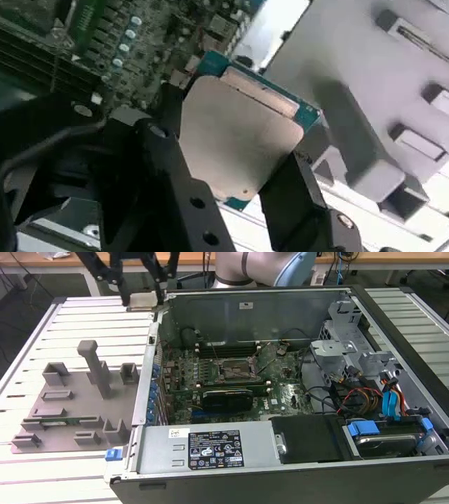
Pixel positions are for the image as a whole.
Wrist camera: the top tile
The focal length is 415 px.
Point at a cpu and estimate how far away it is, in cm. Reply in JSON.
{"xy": [240, 134], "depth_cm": 14.7}
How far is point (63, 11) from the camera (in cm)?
34.7
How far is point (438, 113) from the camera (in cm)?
39.4
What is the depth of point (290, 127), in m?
0.14
